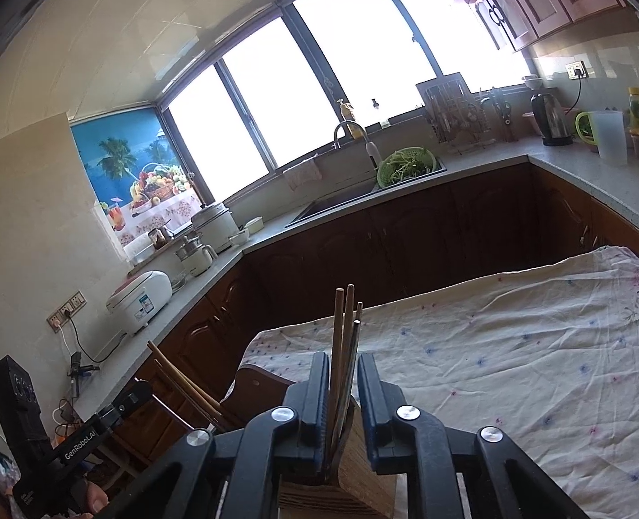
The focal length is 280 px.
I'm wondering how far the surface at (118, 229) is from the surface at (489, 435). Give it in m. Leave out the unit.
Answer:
1.95
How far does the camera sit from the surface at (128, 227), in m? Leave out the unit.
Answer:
1.52
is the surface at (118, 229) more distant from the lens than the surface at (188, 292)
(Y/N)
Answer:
Y
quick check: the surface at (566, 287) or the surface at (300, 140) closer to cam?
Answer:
surface at (566, 287)
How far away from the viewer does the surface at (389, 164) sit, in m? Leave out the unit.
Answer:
1.31
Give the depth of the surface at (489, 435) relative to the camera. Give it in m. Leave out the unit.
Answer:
0.06
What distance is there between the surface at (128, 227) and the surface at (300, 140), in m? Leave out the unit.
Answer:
1.31
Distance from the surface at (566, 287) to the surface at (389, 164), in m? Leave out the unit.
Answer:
1.14
